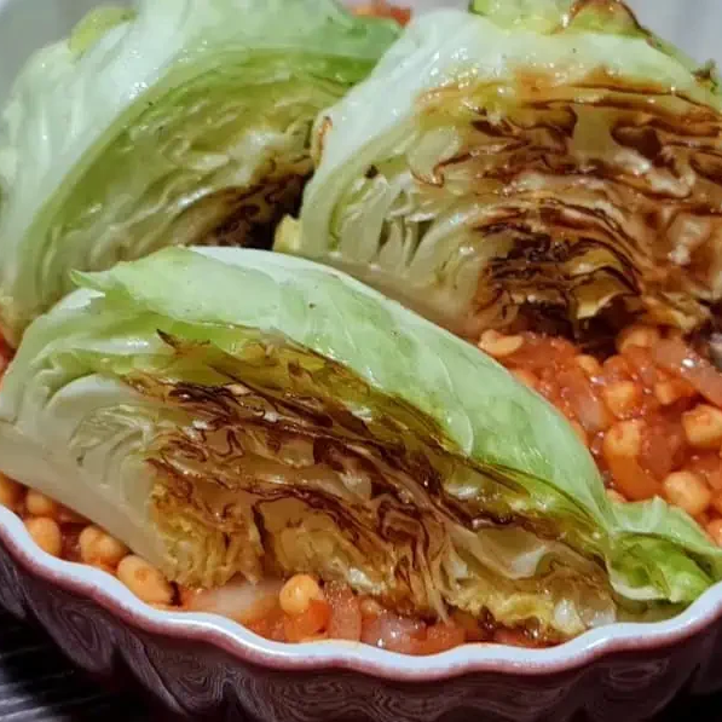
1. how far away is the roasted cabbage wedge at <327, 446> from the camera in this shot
38.5 centimeters.
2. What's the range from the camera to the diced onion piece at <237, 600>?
41.1 centimeters.
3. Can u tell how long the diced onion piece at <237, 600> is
2.1 centimeters.
